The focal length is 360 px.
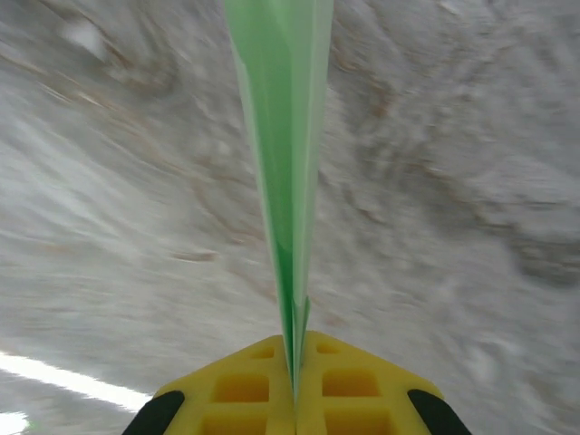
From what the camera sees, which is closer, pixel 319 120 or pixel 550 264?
pixel 319 120

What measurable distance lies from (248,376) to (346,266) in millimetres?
188

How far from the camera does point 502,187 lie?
0.294 meters

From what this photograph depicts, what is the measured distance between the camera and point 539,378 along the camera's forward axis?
0.972ft

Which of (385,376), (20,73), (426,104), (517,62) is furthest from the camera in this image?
(517,62)

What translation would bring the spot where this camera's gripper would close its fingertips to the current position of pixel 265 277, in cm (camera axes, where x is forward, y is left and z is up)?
(14.4, 1.8, -0.5)

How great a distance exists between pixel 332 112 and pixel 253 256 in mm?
116

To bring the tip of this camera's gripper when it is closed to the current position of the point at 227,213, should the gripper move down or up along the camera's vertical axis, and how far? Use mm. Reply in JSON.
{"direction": "up", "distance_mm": 38}

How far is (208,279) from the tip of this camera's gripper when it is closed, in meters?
0.143

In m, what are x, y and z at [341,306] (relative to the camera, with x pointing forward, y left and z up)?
(0.250, -0.035, -0.063)

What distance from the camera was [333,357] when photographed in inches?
2.98

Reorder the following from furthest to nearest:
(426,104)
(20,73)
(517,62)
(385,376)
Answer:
1. (517,62)
2. (426,104)
3. (20,73)
4. (385,376)

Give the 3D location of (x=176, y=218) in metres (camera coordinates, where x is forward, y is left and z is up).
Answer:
(0.222, 0.072, -0.001)

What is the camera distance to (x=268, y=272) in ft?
0.780

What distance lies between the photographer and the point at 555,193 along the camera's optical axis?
310 mm

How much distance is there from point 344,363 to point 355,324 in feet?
0.620

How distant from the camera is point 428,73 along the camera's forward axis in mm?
279

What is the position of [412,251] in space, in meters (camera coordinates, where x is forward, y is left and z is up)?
(0.268, -0.092, -0.025)

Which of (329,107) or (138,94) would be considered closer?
(138,94)

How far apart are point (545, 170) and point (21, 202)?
394 mm

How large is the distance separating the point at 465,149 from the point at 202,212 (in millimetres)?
213

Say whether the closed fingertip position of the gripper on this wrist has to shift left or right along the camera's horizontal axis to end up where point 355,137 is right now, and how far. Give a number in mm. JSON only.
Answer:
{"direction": "right", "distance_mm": 46}

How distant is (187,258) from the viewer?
22.3cm

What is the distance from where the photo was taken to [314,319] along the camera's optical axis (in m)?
0.244

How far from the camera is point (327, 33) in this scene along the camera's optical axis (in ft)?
0.838

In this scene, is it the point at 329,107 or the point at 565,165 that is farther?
the point at 565,165

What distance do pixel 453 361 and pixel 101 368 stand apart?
24.8 centimetres
